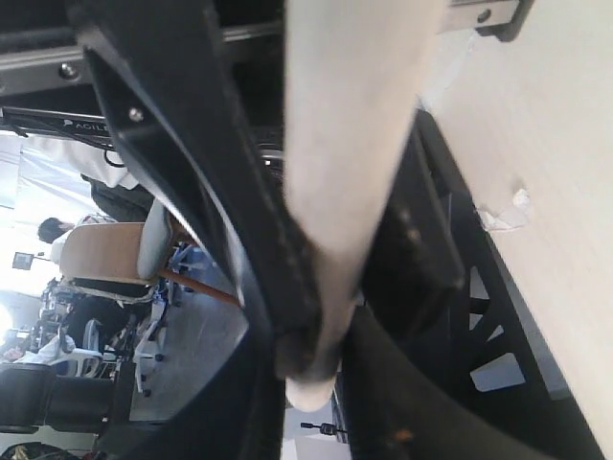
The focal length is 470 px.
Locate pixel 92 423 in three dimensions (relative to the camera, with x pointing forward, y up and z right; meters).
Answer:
(0.742, -0.330, -0.330)

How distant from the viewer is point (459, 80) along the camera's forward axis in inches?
16.85

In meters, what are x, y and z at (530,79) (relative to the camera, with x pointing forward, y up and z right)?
(0.357, 0.099, 0.169)

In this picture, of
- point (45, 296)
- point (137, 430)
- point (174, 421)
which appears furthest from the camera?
point (45, 296)

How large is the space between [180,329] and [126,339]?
1.815 ft

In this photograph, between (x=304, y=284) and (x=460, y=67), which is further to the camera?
(x=460, y=67)

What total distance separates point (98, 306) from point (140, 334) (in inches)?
19.74

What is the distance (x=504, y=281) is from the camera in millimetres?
394

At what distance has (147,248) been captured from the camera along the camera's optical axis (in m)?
1.86

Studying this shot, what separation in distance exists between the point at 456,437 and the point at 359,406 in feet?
0.08

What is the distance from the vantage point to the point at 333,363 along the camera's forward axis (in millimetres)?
106

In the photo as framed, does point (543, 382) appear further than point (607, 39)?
Yes

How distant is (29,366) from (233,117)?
0.80 m

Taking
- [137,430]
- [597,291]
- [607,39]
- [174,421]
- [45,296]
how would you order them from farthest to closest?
[45,296], [137,430], [607,39], [597,291], [174,421]

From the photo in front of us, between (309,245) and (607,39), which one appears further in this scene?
(607,39)

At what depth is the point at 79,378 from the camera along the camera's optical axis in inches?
30.25

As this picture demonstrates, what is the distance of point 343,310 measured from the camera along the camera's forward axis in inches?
3.56

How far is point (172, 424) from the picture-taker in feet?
0.23

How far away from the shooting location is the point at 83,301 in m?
3.89

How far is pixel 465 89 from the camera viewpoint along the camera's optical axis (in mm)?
417

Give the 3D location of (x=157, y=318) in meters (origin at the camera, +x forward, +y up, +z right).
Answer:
(4.295, -0.974, -1.334)

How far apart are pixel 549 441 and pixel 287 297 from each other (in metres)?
0.42

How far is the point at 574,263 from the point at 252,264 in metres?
0.28
